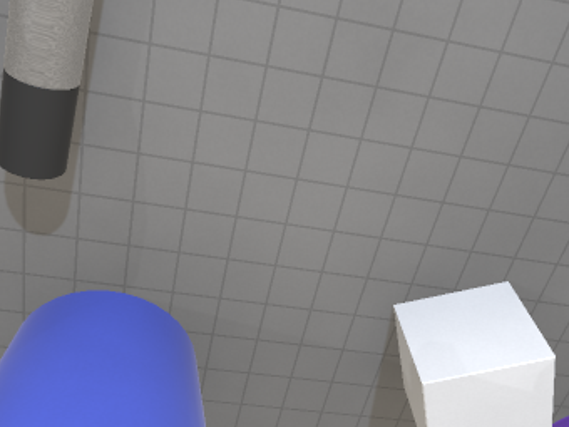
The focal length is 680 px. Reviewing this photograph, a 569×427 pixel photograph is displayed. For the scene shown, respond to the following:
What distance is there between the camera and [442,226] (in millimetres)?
169

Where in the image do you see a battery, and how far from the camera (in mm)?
[47, 32], 125 mm

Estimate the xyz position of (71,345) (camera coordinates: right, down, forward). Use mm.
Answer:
(-47, 29, 146)

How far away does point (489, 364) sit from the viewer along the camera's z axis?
15.4cm

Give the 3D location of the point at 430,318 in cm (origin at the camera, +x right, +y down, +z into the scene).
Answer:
(3.7, 2.7, 17.1)

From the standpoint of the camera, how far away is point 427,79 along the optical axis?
0.151 meters

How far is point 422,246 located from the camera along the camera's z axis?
0.171 m

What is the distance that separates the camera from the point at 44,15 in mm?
124

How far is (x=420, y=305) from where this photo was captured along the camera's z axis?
17.7cm

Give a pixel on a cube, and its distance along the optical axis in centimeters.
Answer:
[476,374], 15.2 centimeters

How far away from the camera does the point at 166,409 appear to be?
0.138 metres

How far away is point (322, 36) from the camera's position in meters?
0.144
